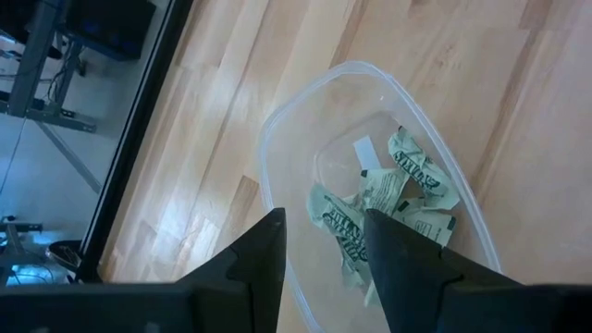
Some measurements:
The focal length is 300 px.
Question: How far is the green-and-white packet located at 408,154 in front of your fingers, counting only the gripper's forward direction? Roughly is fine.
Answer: Approx. 6 centimeters.

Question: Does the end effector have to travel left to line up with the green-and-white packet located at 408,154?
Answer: No.

